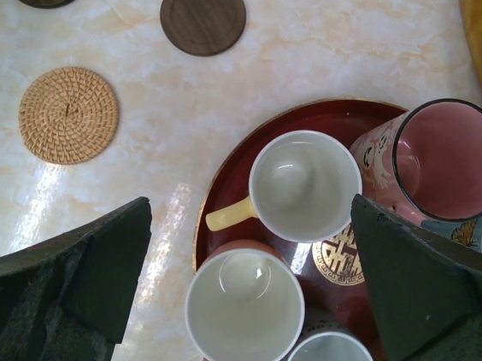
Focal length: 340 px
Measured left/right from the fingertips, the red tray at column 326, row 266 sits 7 cm to the right.
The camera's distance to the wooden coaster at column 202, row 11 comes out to 35 cm.
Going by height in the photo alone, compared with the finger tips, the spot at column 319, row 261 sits lower.
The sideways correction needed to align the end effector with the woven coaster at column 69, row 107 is 19 cm to the left.
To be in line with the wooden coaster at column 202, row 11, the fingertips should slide 6 cm to the left.
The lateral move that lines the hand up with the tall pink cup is 17 cm to the right.
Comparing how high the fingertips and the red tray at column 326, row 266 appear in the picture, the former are higher.
